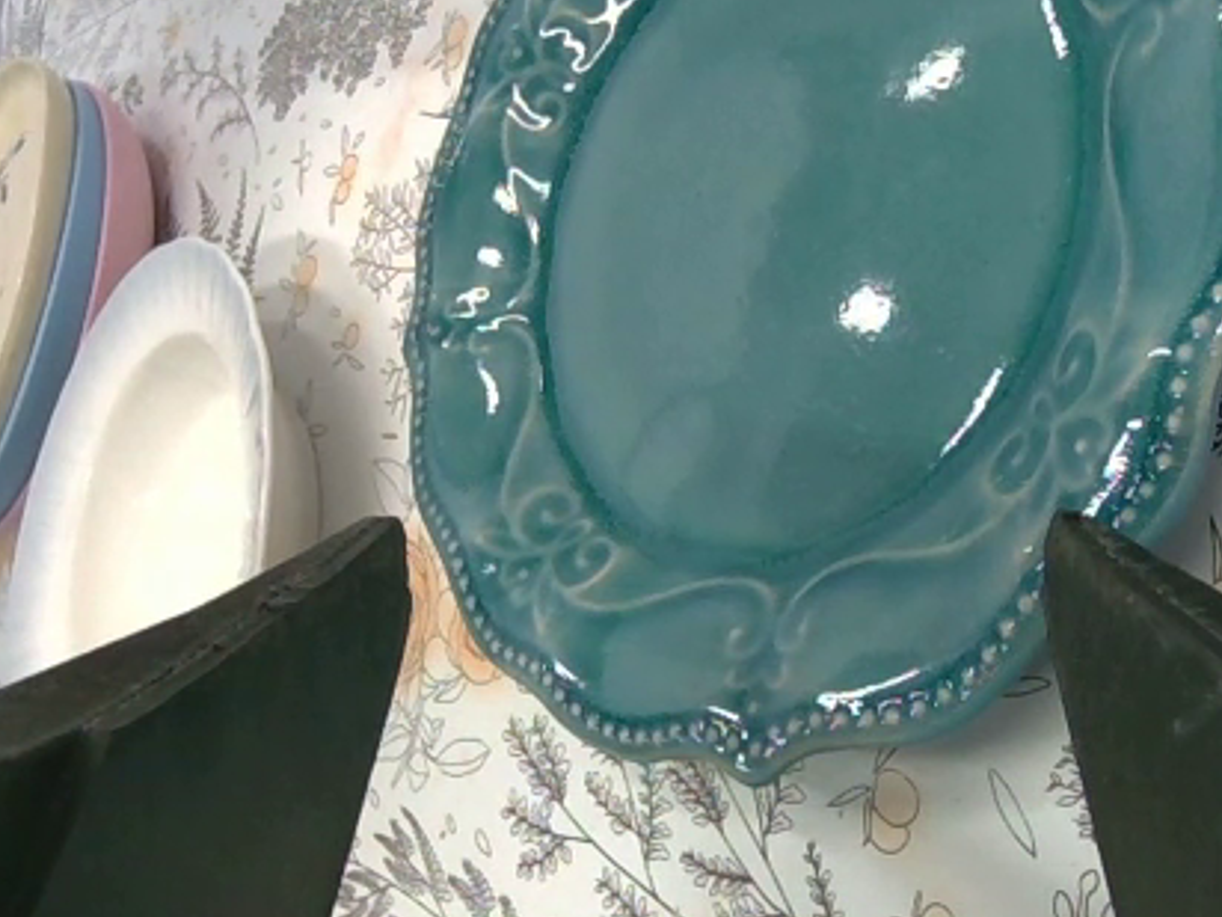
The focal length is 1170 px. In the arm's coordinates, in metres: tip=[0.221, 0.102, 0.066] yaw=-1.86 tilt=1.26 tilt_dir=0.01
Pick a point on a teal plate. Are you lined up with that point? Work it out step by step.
Teal plate: at (864, 200)
Going straight down, the gripper lands at: (901, 570)
Offset right in the picture: about -0.012 m
Offset up in the picture: about 0.067 m
Picture right, in the arm's axes = (cos(yaw), sin(yaw)) = (cos(-1.86), sin(-1.86)) = (-0.285, -0.958)
Picture up, in the arm's axes = (-sin(yaw), cos(yaw)) = (0.958, -0.285)
Move = offset right * picture right + offset up * picture up = -0.012 * (-0.285, -0.958) + 0.067 * (0.958, -0.285) = (0.068, -0.008) m
Goal = tip + move = (0.221, 0.102) + (0.068, -0.008) = (0.289, 0.094) m
Distance to move = sqrt(0.068^2 + (-0.008)^2) = 0.068 m
Lined up (within 0.02 m)? 0.068 >= 0.02, so no
